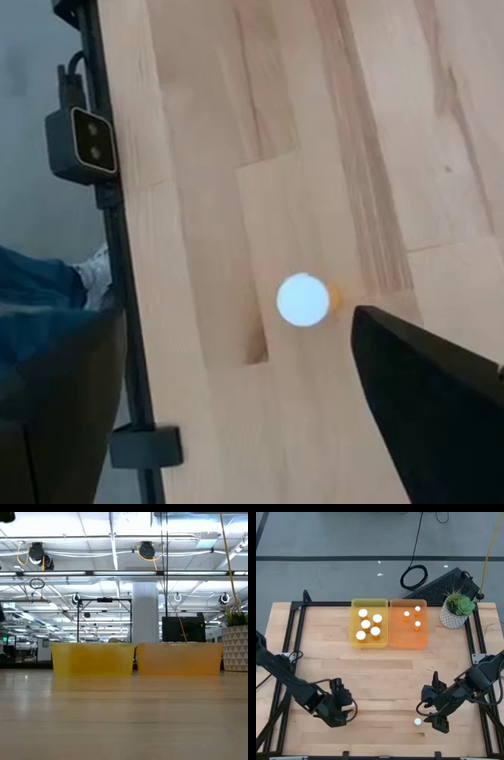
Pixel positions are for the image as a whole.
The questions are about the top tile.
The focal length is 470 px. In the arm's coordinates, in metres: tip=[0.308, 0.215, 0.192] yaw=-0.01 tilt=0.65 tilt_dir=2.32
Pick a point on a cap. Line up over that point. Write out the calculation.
Cap: at (303, 300)
Spot straight below the gripper: (360, 301)
Gap right in the image ≈ -0.019 m
Gap up in the image ≈ 0.003 m
Image right, in the arm's axes = (cos(yaw), sin(yaw)) = (cos(-0.01), sin(-0.01)) = (1.000, -0.010)
Image up, in the arm's axes = (-sin(yaw), cos(yaw)) = (0.010, 1.000)
Move = gap right * image right + gap up * image up = -0.019 * (1.000, -0.010) + 0.003 * (0.010, 1.000) = (-0.019, 0.003) m
New position = tip + move = (0.308, 0.215) + (-0.019, 0.003) = (0.289, 0.218) m
Length of the move = sqrt((-0.019)^2 + 0.003^2) = 0.019 m
Lined up before the move (within 0.02 m)? 0.019 < 0.02, so yes
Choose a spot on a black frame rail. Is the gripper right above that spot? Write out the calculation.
Black frame rail: at (105, 210)
Spot straight below the gripper: (360, 301)
Gap right in the image ≈ -0.188 m
Gap up in the image ≈ 0.067 m
Image right, in the arm's axes = (cos(yaw), sin(yaw)) = (cos(-0.01), sin(-0.01)) = (1.000, -0.010)
Image up, in the arm's axes = (-sin(yaw), cos(yaw)) = (0.010, 1.000)
Move = gap right * image right + gap up * image up = -0.188 * (1.000, -0.010) + 0.067 * (0.010, 1.000) = (-0.187, 0.069) m
New position = tip + move = (0.308, 0.215) + (-0.187, 0.069) = (0.121, 0.284) m
Length of the move = sqrt((-0.187)^2 + 0.069^2) = 0.199 m
Lined up (within 0.02 m)? 0.199 >= 0.02, so no
